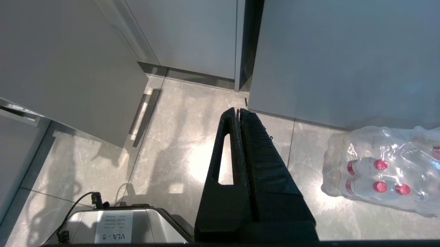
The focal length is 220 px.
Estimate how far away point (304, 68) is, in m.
0.544
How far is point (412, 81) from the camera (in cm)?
49.1
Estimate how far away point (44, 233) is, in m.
0.817
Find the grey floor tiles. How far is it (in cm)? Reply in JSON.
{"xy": [178, 137], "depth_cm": 88.2}
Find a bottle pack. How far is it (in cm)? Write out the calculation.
Position in the image: (381, 171)
Opposite edges: (380, 127), (380, 205)
Apparent span = 205 - 127 = 78 px
Real span ≈ 23.7 cm
Distance = focal length × real span / apparent span = 220 × 23.7 / 78 = 66.8 cm
